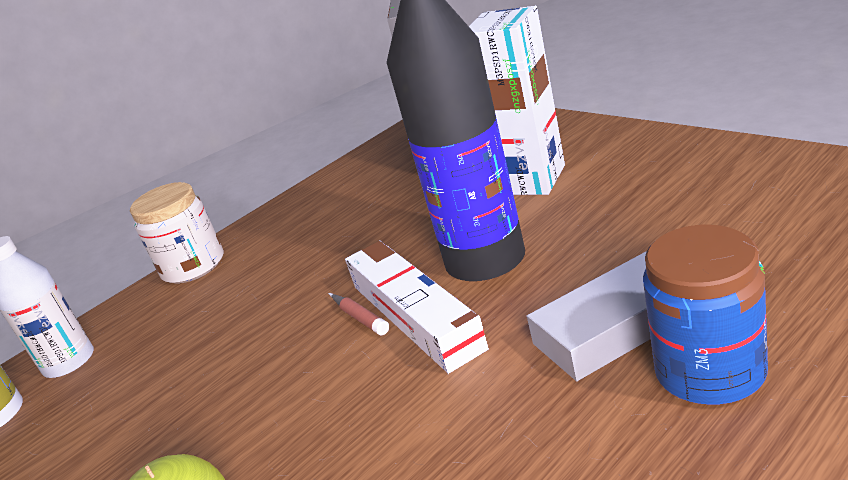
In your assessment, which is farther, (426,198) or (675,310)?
(426,198)

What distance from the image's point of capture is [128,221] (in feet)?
9.005

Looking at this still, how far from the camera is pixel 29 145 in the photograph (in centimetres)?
275.3

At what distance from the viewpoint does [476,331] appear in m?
0.692

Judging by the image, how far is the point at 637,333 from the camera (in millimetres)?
655

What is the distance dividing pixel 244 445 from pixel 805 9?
9.295 feet

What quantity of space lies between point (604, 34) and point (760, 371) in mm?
2766

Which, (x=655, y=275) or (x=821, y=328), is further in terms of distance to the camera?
(x=821, y=328)

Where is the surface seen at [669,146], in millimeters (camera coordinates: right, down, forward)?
(295, -113, 943)

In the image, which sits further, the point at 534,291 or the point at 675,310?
the point at 534,291

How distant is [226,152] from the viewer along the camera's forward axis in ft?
10.113

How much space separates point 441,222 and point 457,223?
0.019 metres

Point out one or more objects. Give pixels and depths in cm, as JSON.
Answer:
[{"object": "box", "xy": [521, 97], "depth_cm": 85.9}]

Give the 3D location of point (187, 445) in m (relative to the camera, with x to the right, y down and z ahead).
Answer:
(-0.211, 0.184, 0.700)

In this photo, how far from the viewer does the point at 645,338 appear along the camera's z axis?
66.2 centimetres

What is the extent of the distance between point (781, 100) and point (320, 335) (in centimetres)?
195.6

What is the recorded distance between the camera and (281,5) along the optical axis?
3.064 m

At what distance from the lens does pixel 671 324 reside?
0.558 metres
